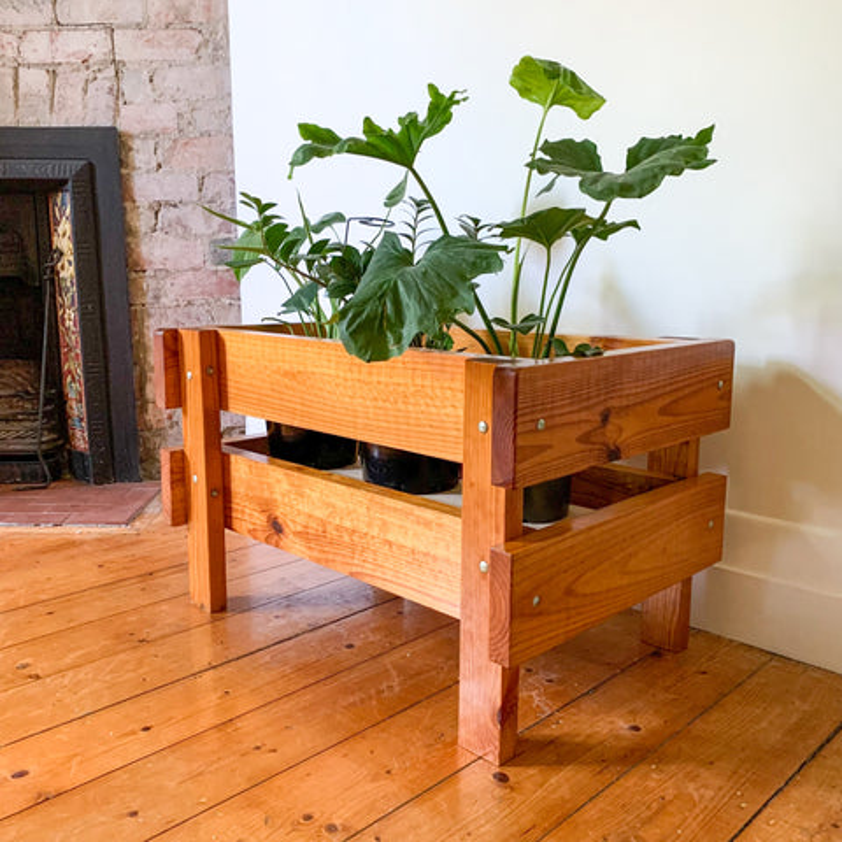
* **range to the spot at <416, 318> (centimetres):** 178
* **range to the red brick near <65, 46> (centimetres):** 324
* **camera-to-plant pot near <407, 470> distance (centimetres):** 214
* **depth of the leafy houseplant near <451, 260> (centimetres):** 182
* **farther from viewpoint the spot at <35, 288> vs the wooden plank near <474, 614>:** spot at <35, 288>
